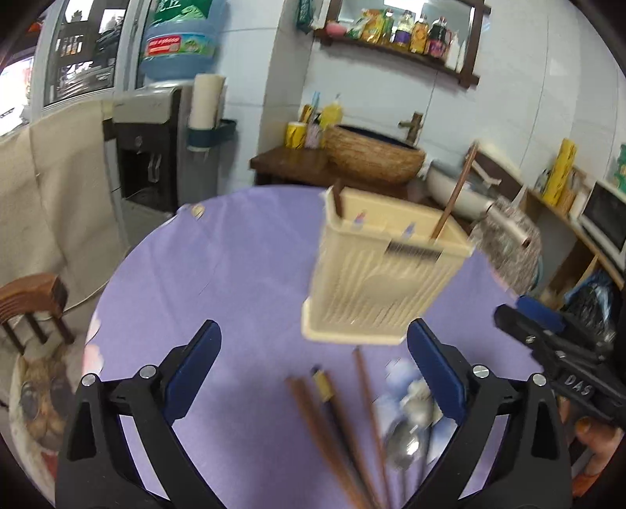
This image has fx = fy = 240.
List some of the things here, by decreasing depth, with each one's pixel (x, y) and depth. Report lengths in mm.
yellow soap bottle: [332, 114], 948 mm
woven basin: [358, 152], 700 mm
black water dispenser: [148, 128], 524 mm
paper towel roll: [207, 90], 501 mm
wooden chopstick: [472, 153], 220 mm
wooden chopstick: [368, 398], 215 mm
cream plastic basket: [378, 268], 200 mm
wooden chopstick: [319, 432], 180 mm

